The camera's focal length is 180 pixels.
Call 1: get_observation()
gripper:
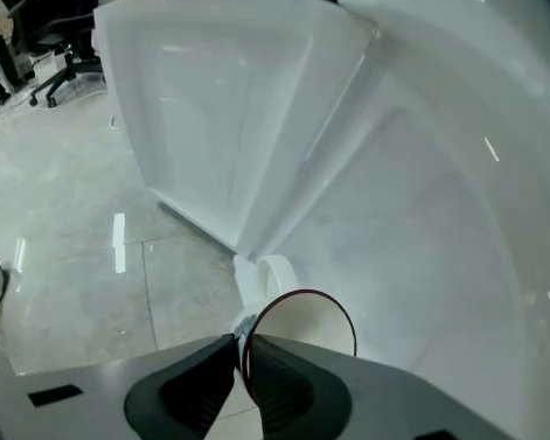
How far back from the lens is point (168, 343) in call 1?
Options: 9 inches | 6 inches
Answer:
9 inches
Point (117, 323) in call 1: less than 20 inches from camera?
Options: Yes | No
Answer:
Yes
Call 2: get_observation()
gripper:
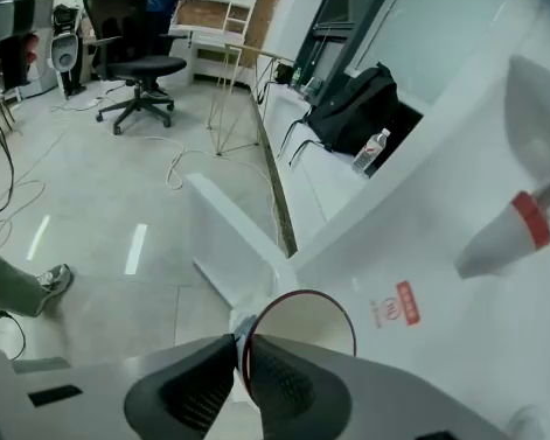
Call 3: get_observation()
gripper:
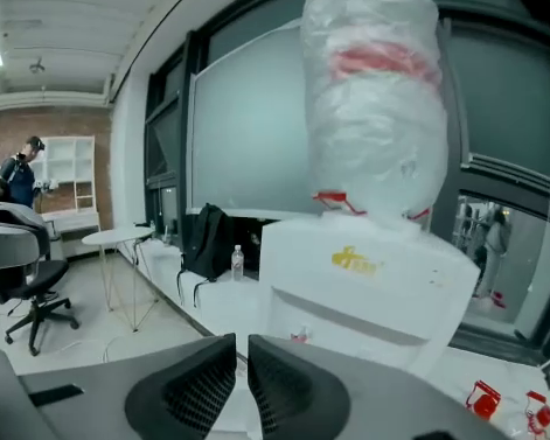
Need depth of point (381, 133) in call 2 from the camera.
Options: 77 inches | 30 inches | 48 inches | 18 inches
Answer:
30 inches
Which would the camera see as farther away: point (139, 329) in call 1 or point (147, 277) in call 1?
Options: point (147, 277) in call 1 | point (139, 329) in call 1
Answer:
point (147, 277) in call 1
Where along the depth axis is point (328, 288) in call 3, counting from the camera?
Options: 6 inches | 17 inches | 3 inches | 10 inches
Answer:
10 inches
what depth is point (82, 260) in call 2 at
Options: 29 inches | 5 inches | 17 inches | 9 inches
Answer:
17 inches
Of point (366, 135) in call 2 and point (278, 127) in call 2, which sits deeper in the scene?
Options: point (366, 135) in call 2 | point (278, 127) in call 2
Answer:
point (278, 127) in call 2
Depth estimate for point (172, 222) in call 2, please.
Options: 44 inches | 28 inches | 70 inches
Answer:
28 inches
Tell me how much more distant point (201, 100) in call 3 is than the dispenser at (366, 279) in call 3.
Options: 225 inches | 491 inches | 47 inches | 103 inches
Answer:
47 inches
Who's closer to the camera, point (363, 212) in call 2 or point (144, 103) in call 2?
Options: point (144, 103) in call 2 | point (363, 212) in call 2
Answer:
point (363, 212) in call 2
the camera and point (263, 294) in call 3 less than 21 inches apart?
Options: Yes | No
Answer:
Yes
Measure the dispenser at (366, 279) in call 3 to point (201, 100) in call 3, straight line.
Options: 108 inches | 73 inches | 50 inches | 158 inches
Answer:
73 inches
